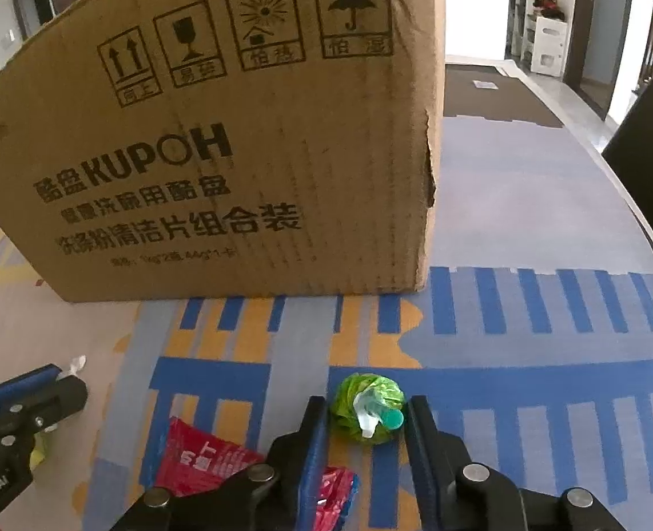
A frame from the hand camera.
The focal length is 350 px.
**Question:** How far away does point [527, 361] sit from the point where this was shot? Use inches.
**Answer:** Point [527, 361] sits about 4.9 inches away.

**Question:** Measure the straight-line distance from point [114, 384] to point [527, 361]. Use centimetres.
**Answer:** About 19.4 centimetres apart.

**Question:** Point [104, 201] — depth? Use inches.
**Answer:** That's 4.7 inches.

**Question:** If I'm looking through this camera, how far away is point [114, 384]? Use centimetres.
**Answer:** Estimated at 14.9 centimetres.

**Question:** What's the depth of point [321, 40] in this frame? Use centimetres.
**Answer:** It's about 7.3 centimetres away.

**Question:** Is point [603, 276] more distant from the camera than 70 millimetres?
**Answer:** Yes

